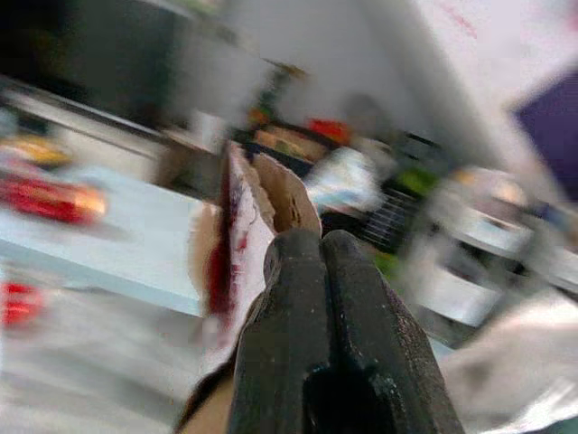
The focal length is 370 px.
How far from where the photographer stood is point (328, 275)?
7.3 cm

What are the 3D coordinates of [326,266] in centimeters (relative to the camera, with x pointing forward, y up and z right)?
(7.6, -1.1, 0.7)

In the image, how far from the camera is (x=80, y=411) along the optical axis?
3.027 ft

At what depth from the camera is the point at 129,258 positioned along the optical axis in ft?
2.80

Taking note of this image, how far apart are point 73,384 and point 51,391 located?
50 millimetres

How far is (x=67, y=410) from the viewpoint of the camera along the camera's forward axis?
0.92m

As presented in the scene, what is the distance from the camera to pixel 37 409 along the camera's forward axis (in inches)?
35.47

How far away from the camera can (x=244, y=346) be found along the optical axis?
61 mm

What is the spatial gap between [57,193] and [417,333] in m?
0.98

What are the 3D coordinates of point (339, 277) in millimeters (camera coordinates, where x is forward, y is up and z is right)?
(70, -12, 9)

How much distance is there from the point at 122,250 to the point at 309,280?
2.953 ft

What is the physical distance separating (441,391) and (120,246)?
927mm

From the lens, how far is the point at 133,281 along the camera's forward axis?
31.53 inches

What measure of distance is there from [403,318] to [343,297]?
0.01 m

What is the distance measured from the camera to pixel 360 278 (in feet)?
0.23

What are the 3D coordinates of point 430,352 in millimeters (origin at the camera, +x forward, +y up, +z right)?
(64, -24, 24)

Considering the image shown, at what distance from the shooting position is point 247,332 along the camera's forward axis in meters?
0.06
